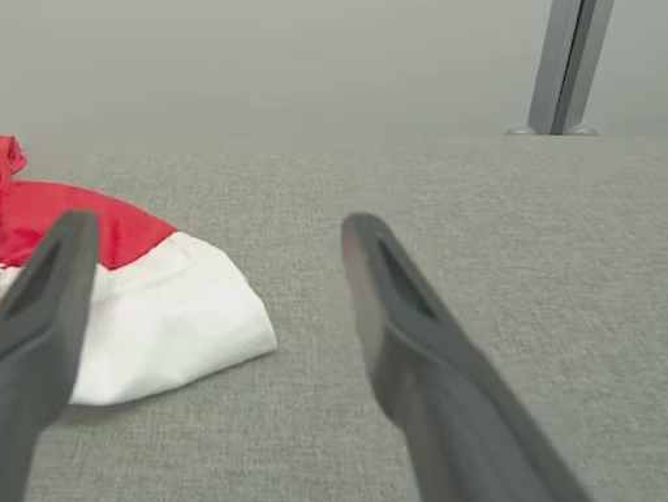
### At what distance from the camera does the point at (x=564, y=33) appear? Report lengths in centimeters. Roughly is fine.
70

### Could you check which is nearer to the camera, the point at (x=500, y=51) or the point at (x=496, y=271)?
point at (x=496, y=271)

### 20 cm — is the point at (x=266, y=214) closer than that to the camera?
No

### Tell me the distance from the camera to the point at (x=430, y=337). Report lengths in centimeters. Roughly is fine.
8

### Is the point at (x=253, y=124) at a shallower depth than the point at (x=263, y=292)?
No

